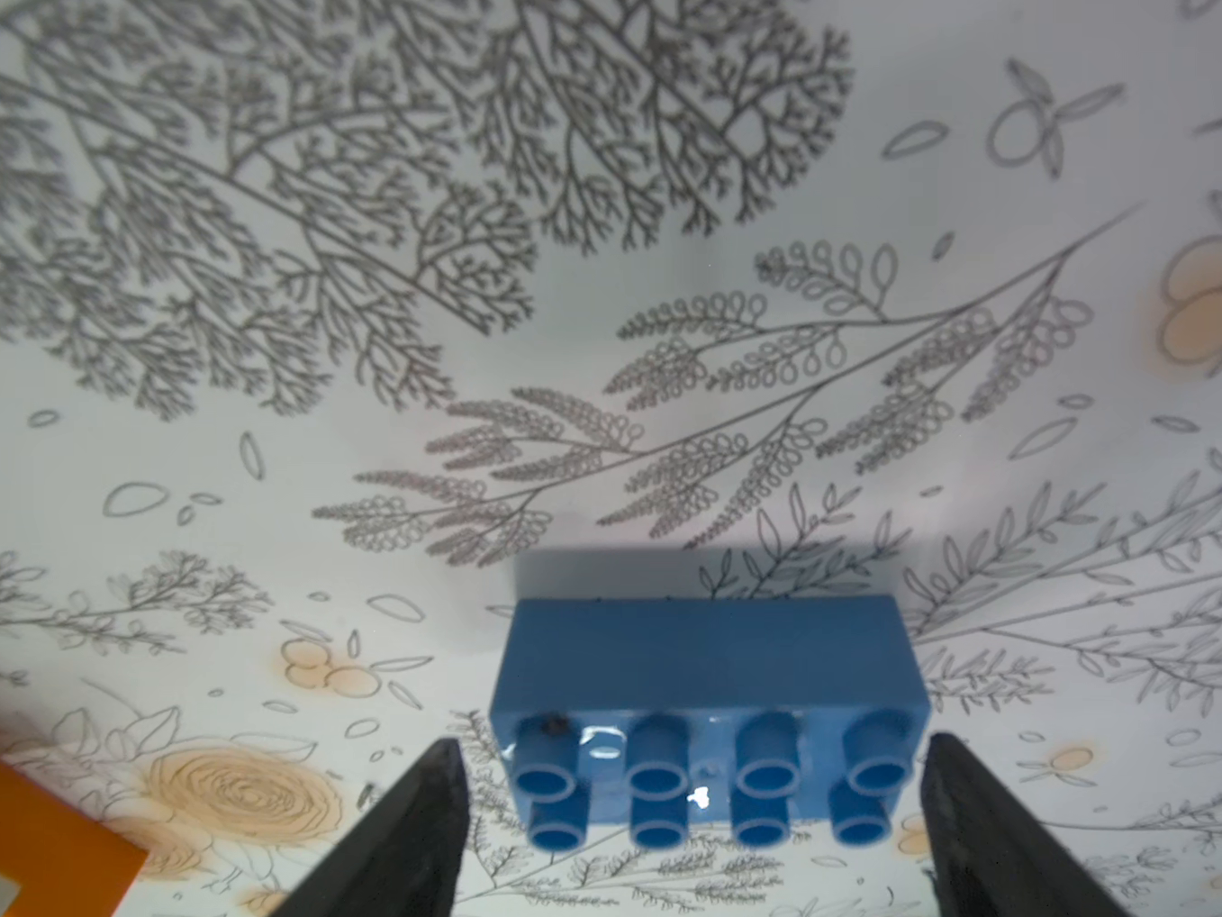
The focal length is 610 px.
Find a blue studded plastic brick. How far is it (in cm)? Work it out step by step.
Location: (674, 714)
Edge pixels: (493, 726), (926, 722)
Span in pixels = sqrt((926 - 493)**2 + (726 - 722)**2) = 433 px
Real span ~ 6.0 cm
Depth = focal length * real span / span in pixels = 610 * 6.0 / 433 = 8.5 cm
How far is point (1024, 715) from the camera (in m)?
0.120
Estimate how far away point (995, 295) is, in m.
0.073
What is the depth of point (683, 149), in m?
0.063
